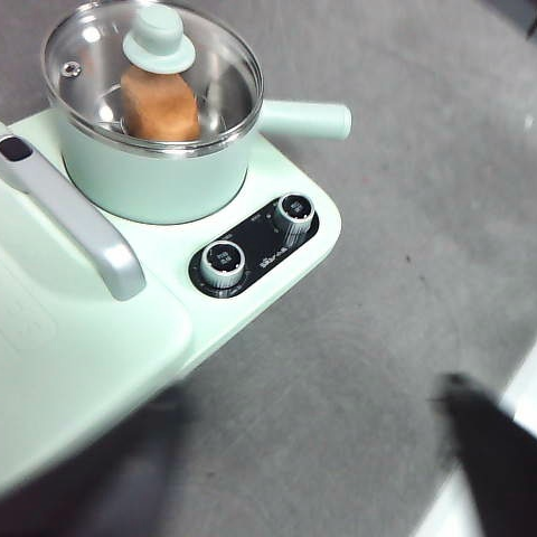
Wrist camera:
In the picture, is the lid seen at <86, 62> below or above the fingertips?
above

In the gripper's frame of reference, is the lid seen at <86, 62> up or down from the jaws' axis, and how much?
3.2 in up

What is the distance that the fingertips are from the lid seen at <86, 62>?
13.9 in

